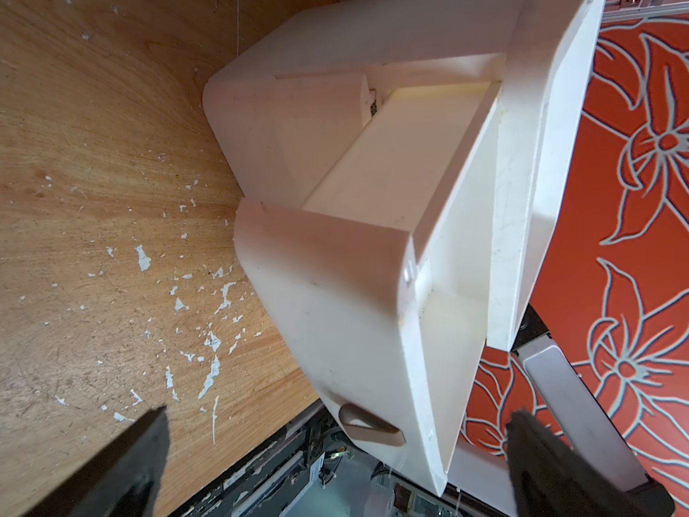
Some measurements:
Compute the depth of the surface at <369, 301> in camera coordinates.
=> 11 cm, roughly.
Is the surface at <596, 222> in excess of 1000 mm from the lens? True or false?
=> false
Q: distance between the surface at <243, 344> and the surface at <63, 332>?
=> That's roughly 18 cm.
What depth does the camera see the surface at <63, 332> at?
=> That's 22 cm.
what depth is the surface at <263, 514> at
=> The surface at <263, 514> sits about 47 cm away.
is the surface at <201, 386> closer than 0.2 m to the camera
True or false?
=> false
